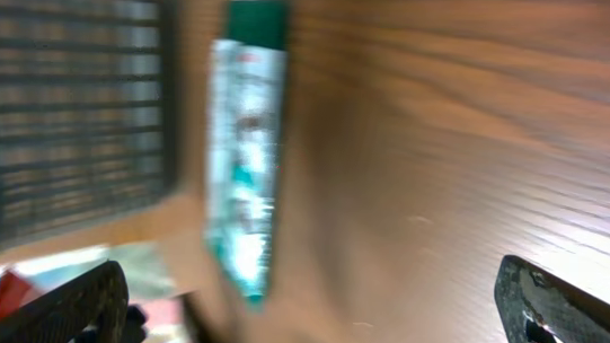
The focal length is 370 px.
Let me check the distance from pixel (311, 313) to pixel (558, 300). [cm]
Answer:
26.1 cm.
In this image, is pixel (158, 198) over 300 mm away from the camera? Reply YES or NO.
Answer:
YES.
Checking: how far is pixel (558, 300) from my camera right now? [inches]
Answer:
2.7 in.
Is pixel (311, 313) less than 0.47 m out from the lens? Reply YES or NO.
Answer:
YES.
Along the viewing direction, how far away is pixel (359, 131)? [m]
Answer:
0.232 m.
